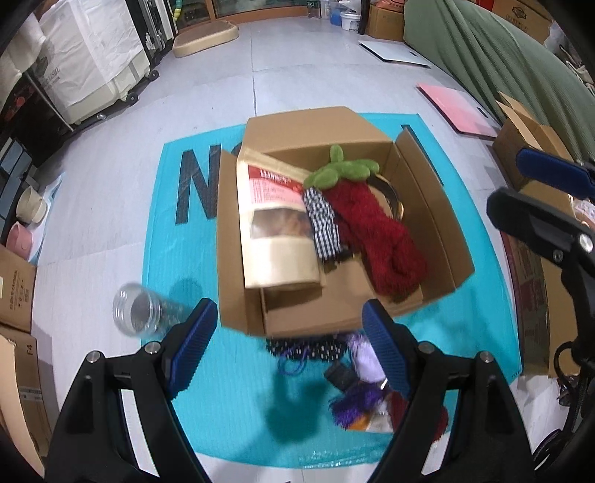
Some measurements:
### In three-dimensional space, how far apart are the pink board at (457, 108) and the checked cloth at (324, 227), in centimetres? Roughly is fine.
Approximately 65 cm.

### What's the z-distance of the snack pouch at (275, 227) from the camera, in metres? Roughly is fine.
Approximately 0.26 m.

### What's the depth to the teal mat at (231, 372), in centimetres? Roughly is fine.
Approximately 27 cm.

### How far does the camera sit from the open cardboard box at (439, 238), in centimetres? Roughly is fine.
Approximately 24 cm.

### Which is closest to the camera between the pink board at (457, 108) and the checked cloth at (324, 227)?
The checked cloth.

